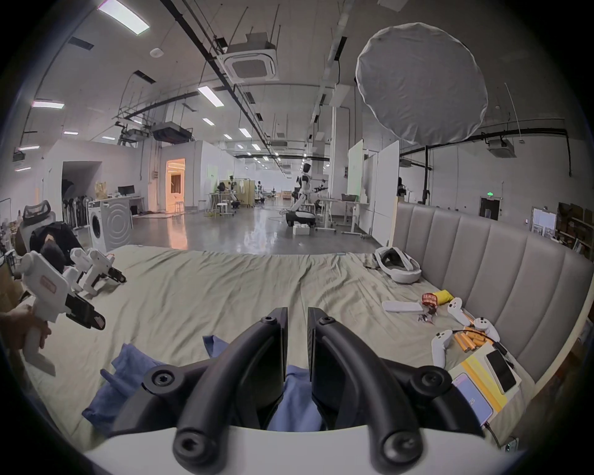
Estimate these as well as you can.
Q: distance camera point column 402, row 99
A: 2.3 ft
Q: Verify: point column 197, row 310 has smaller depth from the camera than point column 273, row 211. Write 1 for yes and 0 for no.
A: 1
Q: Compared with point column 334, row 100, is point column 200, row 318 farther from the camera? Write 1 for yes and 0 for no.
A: 0
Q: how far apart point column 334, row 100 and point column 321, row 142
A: 9.3 ft
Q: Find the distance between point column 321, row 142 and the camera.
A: 21.5 ft
